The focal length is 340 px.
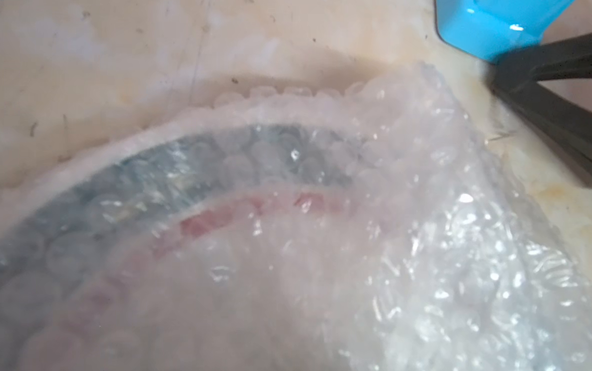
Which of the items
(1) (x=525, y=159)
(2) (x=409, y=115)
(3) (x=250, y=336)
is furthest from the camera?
(1) (x=525, y=159)

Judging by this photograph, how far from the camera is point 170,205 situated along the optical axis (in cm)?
10.1

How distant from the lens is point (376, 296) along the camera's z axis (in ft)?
0.324

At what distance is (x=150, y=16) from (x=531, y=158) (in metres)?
0.169

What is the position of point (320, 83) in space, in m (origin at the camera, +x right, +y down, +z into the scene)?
(0.010, -0.035, 0.130)

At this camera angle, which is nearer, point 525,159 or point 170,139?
point 170,139

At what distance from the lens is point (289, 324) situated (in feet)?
0.318

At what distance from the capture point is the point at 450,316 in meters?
0.099

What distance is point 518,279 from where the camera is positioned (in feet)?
0.344

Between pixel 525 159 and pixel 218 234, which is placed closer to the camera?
pixel 218 234

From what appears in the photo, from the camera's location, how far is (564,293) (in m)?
0.122

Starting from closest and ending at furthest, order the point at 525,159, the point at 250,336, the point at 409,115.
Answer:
the point at 250,336, the point at 409,115, the point at 525,159

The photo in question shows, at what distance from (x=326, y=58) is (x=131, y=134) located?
7.3cm

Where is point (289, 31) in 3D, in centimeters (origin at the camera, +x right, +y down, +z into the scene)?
(-0.1, -5.3, 13.4)

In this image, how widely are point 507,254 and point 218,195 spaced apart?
0.098 m

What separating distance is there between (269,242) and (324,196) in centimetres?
2.2

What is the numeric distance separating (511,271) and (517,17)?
10.6cm

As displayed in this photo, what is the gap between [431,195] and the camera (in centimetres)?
10.9

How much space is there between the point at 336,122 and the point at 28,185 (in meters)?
0.086

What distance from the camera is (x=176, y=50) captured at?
0.120 m

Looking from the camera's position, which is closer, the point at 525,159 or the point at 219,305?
the point at 219,305

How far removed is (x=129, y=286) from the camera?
0.095m

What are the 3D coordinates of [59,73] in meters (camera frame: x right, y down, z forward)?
(-0.065, -0.028, 0.107)
